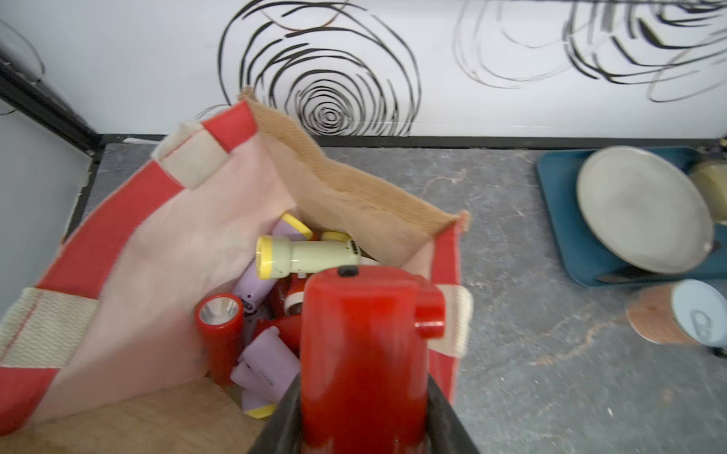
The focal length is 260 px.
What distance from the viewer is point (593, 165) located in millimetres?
436

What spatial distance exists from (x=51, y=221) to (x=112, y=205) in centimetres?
43.7

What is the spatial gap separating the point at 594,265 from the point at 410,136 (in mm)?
356

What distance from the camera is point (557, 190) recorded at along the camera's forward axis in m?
0.440

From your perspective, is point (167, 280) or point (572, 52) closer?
point (167, 280)

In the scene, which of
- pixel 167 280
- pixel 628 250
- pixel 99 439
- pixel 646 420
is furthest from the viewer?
pixel 628 250

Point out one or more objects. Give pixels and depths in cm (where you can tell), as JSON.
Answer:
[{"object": "pale plate", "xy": [640, 210], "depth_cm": 42.6}, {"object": "blue tray", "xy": [560, 227], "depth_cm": 42.1}, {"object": "white-lidded tan can", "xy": [680, 318]}]

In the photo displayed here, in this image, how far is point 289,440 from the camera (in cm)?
6.7

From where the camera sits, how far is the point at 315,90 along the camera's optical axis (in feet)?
1.388

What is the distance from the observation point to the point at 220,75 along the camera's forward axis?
1.309ft

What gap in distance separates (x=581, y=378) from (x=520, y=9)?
45.4 cm

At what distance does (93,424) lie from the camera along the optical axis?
6.64 inches

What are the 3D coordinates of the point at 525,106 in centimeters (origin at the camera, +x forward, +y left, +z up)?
(44.5, -27.2, 18.9)

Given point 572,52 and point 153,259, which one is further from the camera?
point 572,52

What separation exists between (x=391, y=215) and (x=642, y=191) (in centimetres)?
50.3

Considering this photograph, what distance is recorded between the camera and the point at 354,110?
45.5cm

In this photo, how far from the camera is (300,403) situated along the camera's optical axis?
76mm

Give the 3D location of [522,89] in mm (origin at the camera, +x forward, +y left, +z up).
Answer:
(418, -250, 201)
